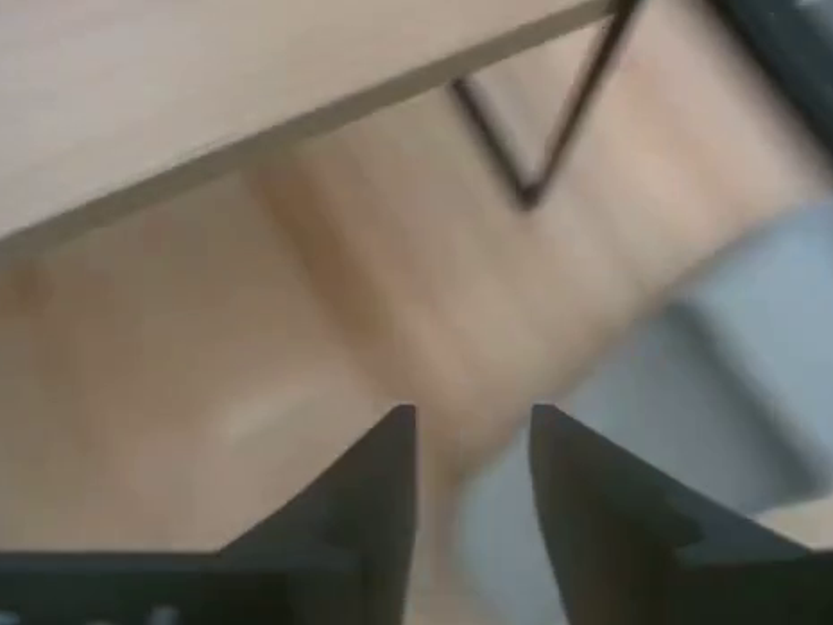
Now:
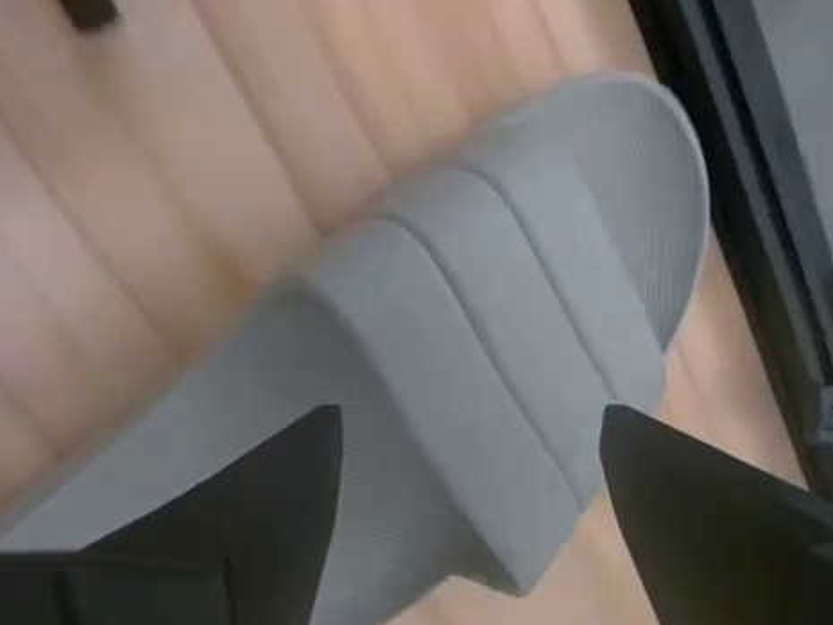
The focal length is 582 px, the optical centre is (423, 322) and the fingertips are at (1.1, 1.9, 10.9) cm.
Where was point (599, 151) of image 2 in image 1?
[825, 244]
